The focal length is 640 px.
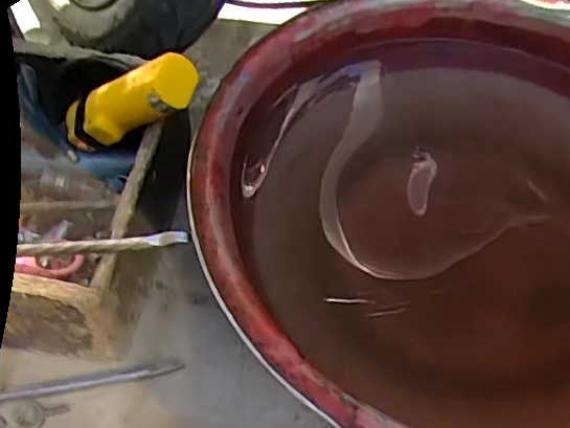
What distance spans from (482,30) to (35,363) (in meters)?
0.45

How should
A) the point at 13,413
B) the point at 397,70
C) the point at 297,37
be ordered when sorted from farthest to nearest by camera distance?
1. the point at 397,70
2. the point at 297,37
3. the point at 13,413

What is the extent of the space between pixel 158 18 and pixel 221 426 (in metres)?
0.32

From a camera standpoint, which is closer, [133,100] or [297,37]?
[133,100]

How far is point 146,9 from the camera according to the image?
502 mm

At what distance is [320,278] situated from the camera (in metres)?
0.45

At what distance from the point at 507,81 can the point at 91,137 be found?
347 millimetres

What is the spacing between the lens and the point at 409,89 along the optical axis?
1.821ft

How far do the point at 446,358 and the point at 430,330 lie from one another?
0.02 m

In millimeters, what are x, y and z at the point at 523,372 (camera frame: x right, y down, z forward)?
(165, 109, 439)

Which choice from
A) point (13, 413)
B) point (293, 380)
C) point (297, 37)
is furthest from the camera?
point (297, 37)

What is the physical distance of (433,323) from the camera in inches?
17.98

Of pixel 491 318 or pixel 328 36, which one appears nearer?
pixel 491 318

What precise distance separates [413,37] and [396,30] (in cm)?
1.6

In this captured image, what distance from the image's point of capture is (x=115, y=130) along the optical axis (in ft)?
1.55

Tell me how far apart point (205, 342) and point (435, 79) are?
0.30 metres

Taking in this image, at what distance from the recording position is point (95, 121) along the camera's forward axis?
474 mm

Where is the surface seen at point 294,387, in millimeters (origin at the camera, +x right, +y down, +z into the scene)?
(5, 89, 328)

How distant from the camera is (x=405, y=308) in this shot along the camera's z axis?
45.6 cm

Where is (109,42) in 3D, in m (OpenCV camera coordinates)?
(-0.152, -0.148, 0.552)

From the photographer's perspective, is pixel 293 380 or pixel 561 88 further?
pixel 561 88

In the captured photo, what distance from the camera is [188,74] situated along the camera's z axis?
43.8cm

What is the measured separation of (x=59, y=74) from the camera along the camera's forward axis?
0.52 metres
